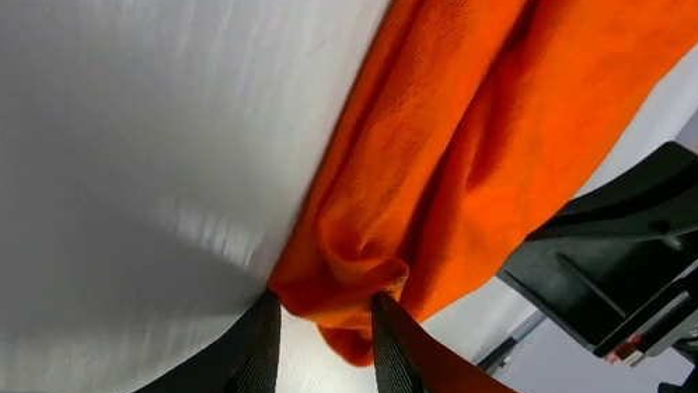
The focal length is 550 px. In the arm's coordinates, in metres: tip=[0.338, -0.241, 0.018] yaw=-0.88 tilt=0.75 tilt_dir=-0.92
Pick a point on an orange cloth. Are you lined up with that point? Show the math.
Orange cloth: at (544, 10)
Going straight down, the gripper lands at: (322, 302)
Error right in the picture ≈ 0.073 m
Error up in the picture ≈ 0.057 m
Picture right, in the arm's axes = (cos(yaw), sin(yaw)) = (cos(-0.88), sin(-0.88)) = (0.637, -0.771)
Picture up, in the arm's axes = (-sin(yaw), cos(yaw)) = (0.771, 0.637)
Move = error right * picture right + error up * picture up = 0.073 * (0.637, -0.771) + 0.057 * (0.771, 0.637) = (0.090, -0.020) m
New position = tip + move = (0.338, -0.241) + (0.090, -0.020) = (0.428, -0.261) m
Distance to move = sqrt(0.090^2 + (-0.020)^2) = 0.092 m
Lined up (within 0.02 m)? 0.092 >= 0.02, so no
